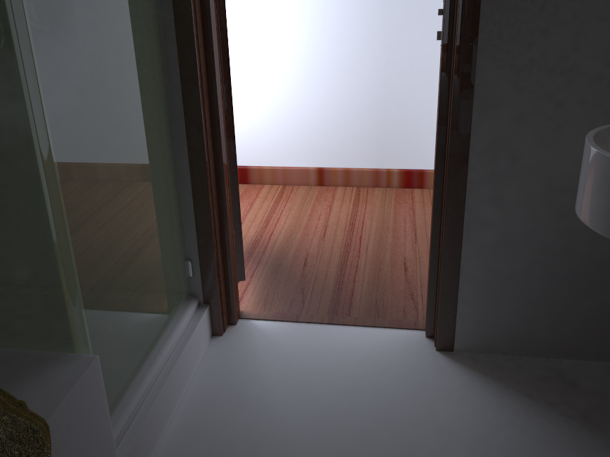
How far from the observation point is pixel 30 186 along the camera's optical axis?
1.25 metres

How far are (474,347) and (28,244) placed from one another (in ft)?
4.76

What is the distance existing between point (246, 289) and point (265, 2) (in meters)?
1.62

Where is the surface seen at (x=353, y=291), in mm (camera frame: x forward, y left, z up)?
(2500, -193, -254)

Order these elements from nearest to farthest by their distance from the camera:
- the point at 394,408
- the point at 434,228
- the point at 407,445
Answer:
the point at 407,445 < the point at 394,408 < the point at 434,228

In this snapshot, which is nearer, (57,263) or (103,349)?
(57,263)

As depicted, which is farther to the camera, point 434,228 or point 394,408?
point 434,228

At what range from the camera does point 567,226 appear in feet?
6.19

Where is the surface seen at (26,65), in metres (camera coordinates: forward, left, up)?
(1.14, 0.52, 0.30)

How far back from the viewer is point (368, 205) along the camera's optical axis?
3.33m

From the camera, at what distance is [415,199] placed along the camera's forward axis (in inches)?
134

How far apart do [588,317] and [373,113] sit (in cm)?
178

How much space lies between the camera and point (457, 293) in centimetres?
203

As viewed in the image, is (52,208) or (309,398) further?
(309,398)

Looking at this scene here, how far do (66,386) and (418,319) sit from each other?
4.49 ft

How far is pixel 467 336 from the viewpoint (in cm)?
209

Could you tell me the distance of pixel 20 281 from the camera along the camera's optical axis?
1346mm

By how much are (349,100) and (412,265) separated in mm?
1149

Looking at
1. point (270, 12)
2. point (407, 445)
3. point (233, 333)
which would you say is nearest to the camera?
point (407, 445)

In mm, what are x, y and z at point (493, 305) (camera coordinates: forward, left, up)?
(2033, -610, -250)

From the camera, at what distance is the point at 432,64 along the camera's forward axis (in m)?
3.28

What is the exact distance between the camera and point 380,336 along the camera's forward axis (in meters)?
2.22

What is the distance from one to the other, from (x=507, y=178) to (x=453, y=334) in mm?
568
